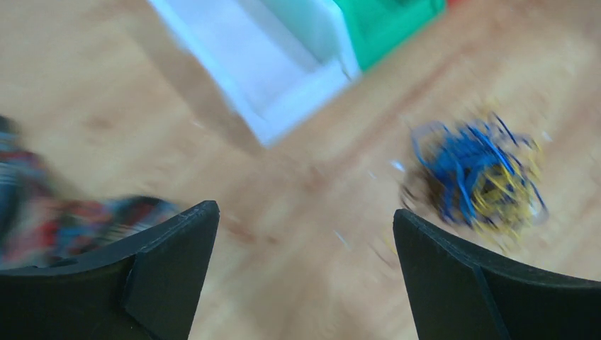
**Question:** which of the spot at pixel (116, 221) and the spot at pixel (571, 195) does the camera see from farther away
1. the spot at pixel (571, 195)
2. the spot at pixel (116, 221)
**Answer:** 1

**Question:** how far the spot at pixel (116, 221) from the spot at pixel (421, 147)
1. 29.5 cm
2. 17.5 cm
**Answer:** 1

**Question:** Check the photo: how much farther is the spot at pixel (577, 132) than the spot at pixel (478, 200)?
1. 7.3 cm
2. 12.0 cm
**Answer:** 1

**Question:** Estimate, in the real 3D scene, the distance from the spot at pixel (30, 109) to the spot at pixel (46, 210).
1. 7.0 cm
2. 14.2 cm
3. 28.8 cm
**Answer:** 2

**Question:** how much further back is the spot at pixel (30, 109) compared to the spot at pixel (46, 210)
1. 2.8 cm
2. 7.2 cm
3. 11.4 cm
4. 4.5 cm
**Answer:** 2

